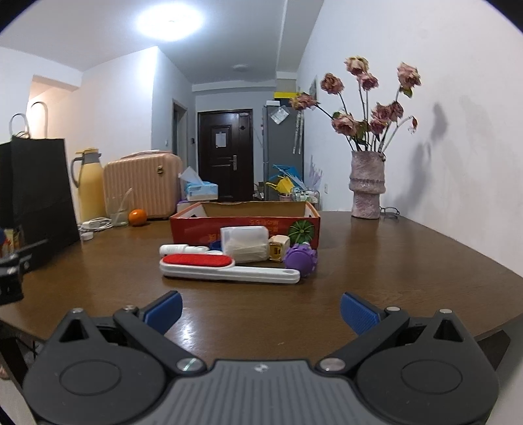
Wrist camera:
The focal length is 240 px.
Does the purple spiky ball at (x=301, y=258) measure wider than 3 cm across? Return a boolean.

true

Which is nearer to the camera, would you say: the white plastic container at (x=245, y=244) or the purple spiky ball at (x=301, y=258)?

The purple spiky ball is nearer.

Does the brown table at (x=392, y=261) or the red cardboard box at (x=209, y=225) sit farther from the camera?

It's the red cardboard box.

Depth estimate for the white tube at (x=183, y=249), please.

Roughly 44.2 cm from the viewpoint.

